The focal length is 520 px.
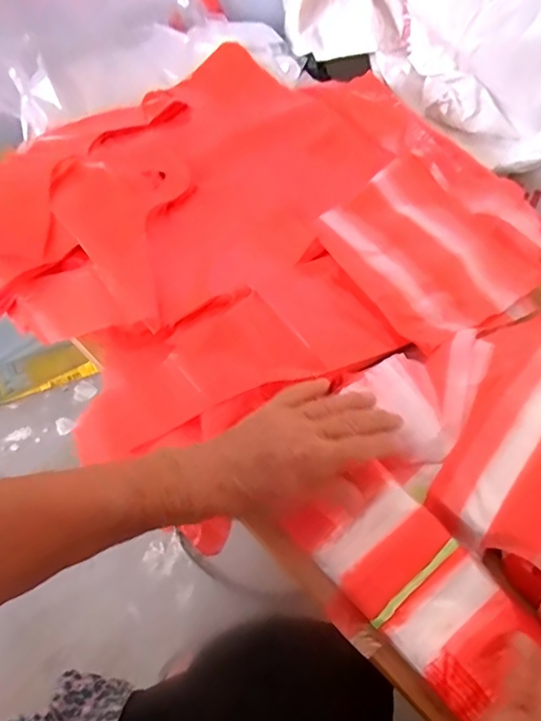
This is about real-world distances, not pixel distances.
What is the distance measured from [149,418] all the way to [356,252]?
0.859 feet

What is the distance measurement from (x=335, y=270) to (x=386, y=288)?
5.5 centimetres

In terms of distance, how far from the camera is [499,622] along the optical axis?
323 mm

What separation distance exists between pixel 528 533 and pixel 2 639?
70.6 centimetres

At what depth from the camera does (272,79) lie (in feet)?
2.279

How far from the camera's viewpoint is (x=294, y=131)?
0.631 m

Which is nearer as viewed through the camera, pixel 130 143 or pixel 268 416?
pixel 268 416

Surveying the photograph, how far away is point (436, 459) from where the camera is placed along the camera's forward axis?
393 millimetres

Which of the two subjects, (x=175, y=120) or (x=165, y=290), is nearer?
(x=165, y=290)

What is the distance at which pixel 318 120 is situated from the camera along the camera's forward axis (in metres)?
0.646

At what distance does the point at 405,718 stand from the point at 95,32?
0.837 meters

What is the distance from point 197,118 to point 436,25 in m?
0.312

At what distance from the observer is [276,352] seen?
1.457 feet

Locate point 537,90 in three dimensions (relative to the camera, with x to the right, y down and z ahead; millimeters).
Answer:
(337, -336, 683)

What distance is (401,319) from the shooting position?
0.488 meters

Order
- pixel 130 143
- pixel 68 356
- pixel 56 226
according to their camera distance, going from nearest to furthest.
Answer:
1. pixel 56 226
2. pixel 130 143
3. pixel 68 356

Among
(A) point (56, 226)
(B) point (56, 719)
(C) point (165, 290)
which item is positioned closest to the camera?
(B) point (56, 719)

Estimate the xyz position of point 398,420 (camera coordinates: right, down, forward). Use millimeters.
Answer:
(97, 46, 382)

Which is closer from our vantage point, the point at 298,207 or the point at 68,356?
the point at 298,207

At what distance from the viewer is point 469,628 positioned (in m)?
0.321

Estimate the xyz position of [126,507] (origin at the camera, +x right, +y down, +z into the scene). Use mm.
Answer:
(-87, 90, 307)

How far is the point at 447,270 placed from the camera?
531 millimetres

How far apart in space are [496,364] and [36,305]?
1.436 ft
